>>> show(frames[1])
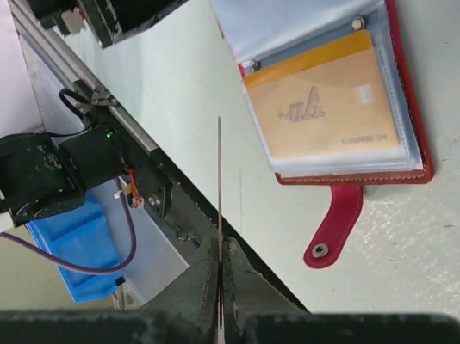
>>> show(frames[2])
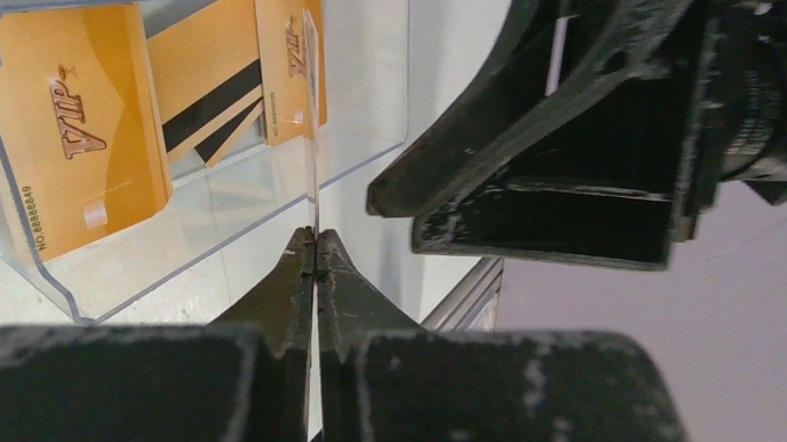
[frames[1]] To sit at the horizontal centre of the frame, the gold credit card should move left.
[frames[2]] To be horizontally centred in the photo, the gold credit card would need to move right.
